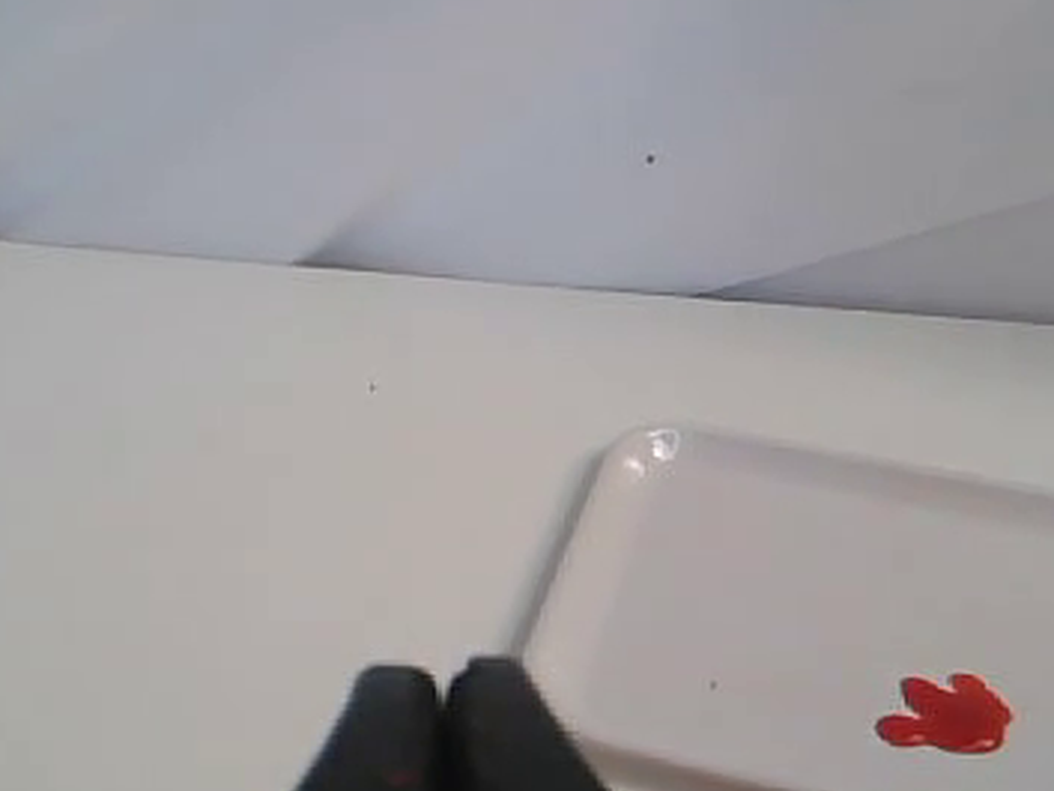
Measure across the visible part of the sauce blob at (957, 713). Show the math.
Real size ~ 3.2 cm
Edge pixels: (900, 713), (1010, 713)
Apparent size = 1010 - 900 = 110 px
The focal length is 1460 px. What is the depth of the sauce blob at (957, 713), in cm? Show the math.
Distance = focal length * real size / apparent size = 1460 * 3.2 / 110 = 42.5 cm
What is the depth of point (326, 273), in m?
0.68
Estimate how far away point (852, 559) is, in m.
0.49
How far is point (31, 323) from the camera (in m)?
0.62
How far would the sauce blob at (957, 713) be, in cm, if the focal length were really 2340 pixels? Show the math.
Distance = focal length * real size / apparent size = 2340 * 3.2 / 110 = 68.1 cm
